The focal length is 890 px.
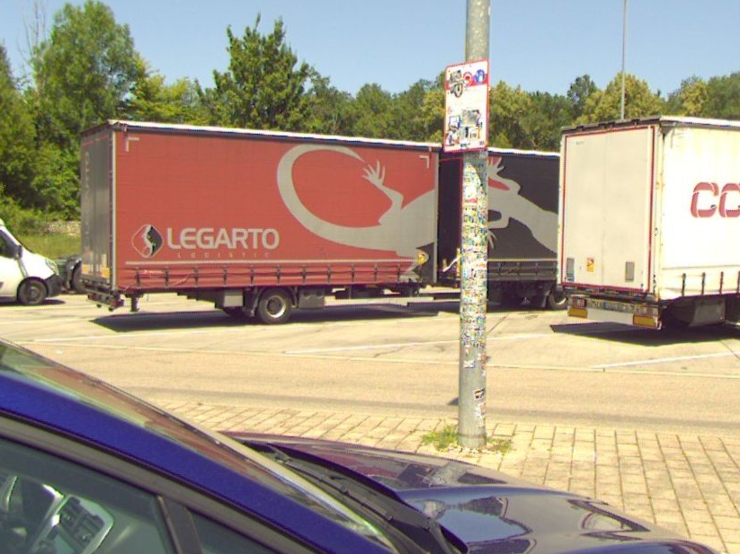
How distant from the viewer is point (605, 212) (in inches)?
662

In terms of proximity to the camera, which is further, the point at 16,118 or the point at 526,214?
the point at 16,118

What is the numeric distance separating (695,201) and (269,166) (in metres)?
8.58

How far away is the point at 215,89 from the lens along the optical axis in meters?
46.7

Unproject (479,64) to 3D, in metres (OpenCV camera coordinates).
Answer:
(0.79, -1.49, 6.45)

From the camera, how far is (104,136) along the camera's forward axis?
17.2 metres

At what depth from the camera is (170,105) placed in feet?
141

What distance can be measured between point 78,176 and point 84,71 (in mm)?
22816

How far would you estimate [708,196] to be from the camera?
1666cm

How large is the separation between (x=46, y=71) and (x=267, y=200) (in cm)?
3077

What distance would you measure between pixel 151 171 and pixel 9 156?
2186 cm

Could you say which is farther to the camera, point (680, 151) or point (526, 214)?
point (526, 214)

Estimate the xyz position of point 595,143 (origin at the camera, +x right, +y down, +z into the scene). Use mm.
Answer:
(4295, -2458, 16970)

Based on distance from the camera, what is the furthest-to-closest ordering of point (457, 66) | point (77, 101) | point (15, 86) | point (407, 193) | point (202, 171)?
1. point (15, 86)
2. point (77, 101)
3. point (407, 193)
4. point (202, 171)
5. point (457, 66)

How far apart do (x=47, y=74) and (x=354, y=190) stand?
30.7m

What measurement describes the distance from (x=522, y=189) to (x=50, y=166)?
87.8 feet

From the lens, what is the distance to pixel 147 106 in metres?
41.5

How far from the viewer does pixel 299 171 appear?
19328 millimetres

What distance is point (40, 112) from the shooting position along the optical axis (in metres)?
44.6

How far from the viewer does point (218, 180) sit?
18309 millimetres

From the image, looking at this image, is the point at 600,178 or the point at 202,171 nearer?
the point at 600,178

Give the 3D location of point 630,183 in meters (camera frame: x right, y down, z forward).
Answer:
(4.75, -1.65, 16.22)

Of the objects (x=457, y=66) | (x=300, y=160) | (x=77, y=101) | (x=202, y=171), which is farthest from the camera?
(x=77, y=101)
